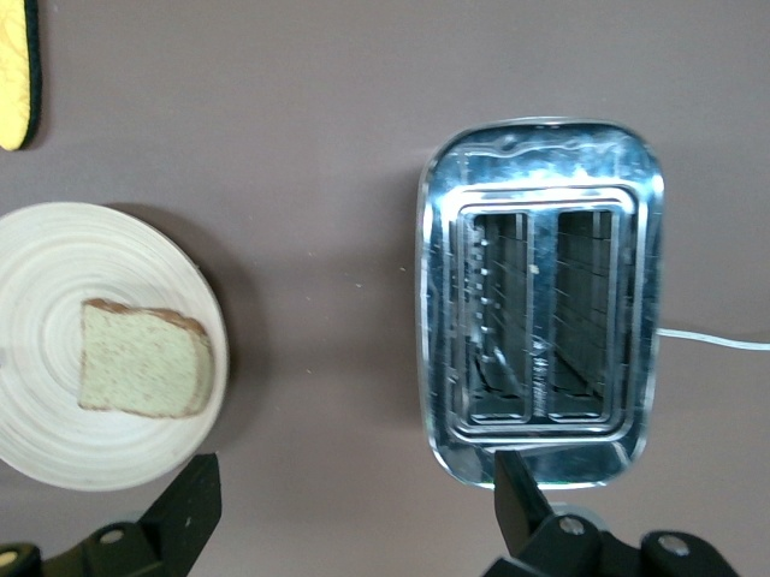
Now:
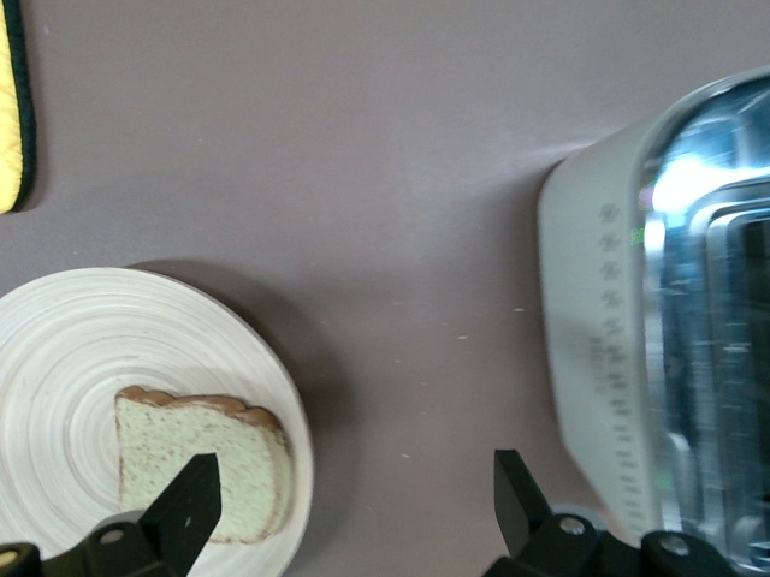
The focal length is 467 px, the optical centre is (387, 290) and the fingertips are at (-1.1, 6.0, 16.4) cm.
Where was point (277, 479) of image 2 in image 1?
[200, 370]
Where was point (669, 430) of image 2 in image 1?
[428, 339]
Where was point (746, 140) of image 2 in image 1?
[480, 164]
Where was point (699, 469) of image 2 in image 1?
[443, 364]
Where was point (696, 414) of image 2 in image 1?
[443, 329]
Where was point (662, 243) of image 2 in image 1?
[431, 221]
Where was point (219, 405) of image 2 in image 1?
[161, 314]
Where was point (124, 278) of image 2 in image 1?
[96, 212]
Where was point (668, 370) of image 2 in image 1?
[429, 300]
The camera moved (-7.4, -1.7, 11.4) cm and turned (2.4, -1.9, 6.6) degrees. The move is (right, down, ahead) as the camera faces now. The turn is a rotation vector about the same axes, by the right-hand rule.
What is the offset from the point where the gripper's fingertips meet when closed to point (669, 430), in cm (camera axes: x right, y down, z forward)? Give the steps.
Match in image 1: (428, 339)
Lens distortion: small
With the camera's turn undone = (428, 339) rotated by (-2.4, 1.9, -6.6) degrees = (450, 353)
Parallax in x = 450 - 669 = -219 px
Pixels from centre = 450 - 387 = 63 px
Depth = (focal length × move right - pixels from centre × move ahead) / parallax = (467 × (-7.4) - 63 × 11.4) / (-219) = (-3455.8 - 718.2) / (-219) = -4174 / (-219) = 19.1 cm
Right of the camera ≈ 11.7 cm
Down from the camera ≈ 5.8 cm
Offset = (right, down, depth) - fingertips = (11.7, 5.8, 19.1) - (-1.1, 6.0, 16.4) = (12.8, -0.2, 2.7) cm
Between the fingers? no
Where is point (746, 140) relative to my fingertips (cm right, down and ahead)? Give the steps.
Match in image 1: (480, 164)
Lens distortion: small
With the camera's turn undone = (480, 164) rotated by (-2.4, 1.9, -6.6) degrees = (481, 173)
Parallax in x = 481 - 746 = -265 px
Pixels from centre = 481 - 387 = 94 px
Depth = (focal length × move right - pixels from centre × move ahead) / parallax = (467 × (-7.4) - 94 × 11.4) / (-265) = (-3455.8 - 1071.6) / (-265) = -4527.4 / (-265) = 17.1 cm
Right of the camera ≈ 13.3 cm
Down from the camera ≈ -5.6 cm
Offset = (right, down, depth) - fingertips = (13.3, -5.6, 17.1) - (-1.1, 6.0, 16.4) = (14.4, -11.6, 0.7) cm
Between the fingers? no
